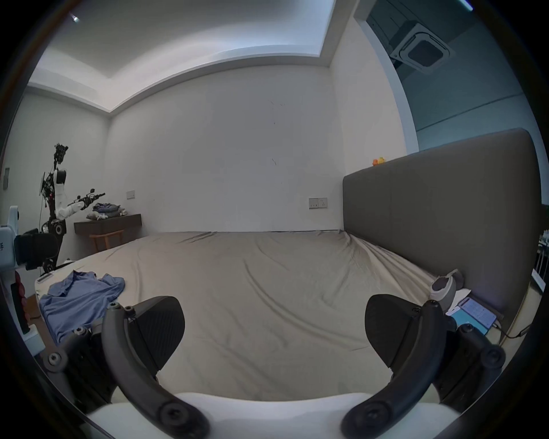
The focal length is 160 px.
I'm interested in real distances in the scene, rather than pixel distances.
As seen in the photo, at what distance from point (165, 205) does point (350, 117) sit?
1997 millimetres

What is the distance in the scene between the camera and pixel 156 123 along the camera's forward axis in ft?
4.435

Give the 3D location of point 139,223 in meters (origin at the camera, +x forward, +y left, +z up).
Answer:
(1.483, 1.589, -0.042)

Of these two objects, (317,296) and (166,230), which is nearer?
(317,296)

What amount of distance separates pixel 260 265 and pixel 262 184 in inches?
35.11

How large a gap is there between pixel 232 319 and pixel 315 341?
8.45 inches

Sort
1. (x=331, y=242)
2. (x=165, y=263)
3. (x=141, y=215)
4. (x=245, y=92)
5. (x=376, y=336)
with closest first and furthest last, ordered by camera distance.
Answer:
(x=376, y=336) → (x=165, y=263) → (x=331, y=242) → (x=245, y=92) → (x=141, y=215)

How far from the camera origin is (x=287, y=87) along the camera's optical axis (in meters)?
1.304

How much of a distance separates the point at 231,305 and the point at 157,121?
209.5cm

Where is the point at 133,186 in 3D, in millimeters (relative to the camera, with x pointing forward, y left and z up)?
(1453, 1715, 408)

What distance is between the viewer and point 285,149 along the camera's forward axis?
139.7 centimetres

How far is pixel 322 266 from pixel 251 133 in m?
1.312

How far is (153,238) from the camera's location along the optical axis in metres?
1.240

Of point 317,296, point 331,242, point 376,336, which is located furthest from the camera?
point 331,242

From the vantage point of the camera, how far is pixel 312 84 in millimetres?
1288

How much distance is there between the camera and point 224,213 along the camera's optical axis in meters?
1.480

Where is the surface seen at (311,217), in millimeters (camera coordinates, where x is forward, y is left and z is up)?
(1468, -341, 17)

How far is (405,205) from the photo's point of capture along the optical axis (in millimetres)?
587

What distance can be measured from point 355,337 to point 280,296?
261 millimetres

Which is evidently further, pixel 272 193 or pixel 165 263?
pixel 272 193

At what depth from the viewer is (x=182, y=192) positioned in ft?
4.793

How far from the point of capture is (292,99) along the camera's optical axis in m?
1.323

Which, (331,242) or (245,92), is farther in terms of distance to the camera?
(245,92)
